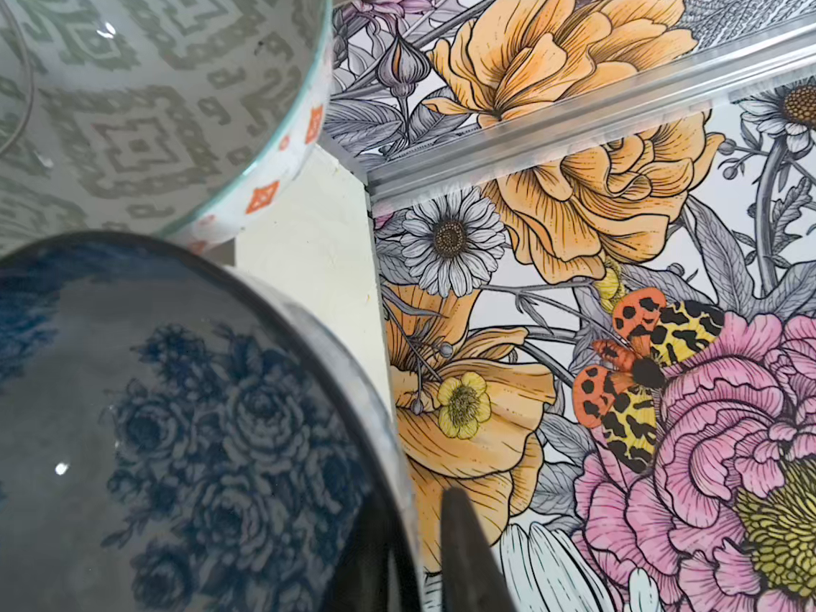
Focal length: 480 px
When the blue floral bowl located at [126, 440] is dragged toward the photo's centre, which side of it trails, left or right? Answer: left
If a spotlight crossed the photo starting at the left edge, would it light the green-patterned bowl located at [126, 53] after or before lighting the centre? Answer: before
